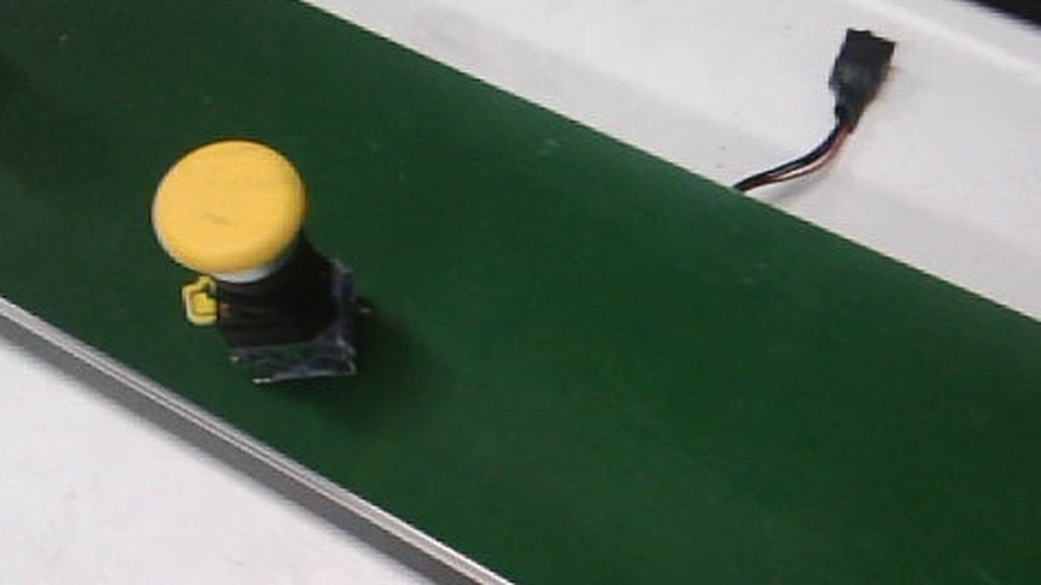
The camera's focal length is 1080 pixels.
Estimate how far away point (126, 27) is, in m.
0.39
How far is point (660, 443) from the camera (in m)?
0.32
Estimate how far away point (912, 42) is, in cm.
44.7
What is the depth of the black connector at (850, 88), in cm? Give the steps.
Real size ≈ 3.7 cm
Endpoints: (838, 119), (873, 37)
Apparent size = √((873 − 838)² + (119 − 37)²) = 89 px
Distance = focal length × real size ÷ apparent size = 1080 × 3.7 ÷ 89 = 44.9 cm
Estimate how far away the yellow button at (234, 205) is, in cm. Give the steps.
Real size ≈ 3.7 cm
Endpoints: (155, 219), (306, 194)
Apparent size = √((306 − 155)² + (219 − 194)²) = 153 px
Distance = focal length × real size ÷ apparent size = 1080 × 3.7 ÷ 153 = 26.1 cm
